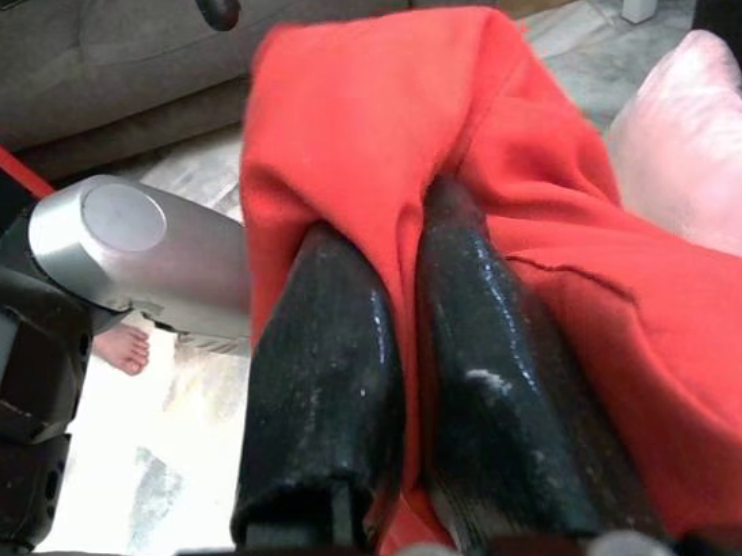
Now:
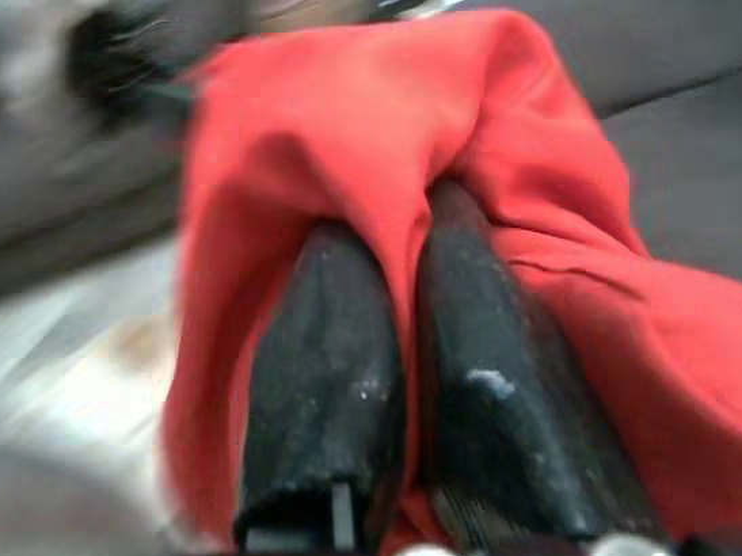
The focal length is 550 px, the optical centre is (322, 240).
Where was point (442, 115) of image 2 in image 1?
moved
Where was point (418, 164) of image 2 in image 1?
moved
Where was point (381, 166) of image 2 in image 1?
moved
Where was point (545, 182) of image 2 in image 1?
moved
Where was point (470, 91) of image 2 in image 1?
moved
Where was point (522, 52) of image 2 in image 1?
moved
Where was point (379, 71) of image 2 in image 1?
moved
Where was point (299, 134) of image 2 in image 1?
moved
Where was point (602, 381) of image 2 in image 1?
on the gripper
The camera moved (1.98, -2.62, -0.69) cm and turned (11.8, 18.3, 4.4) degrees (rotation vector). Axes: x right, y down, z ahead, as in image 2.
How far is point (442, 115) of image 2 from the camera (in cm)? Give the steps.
Match in image 1: it moved, so can't triangulate
Depth by eye: about 8.6 cm
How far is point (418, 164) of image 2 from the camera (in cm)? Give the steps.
Match in image 1: it moved, so can't triangulate
Depth by eye: about 7.4 cm
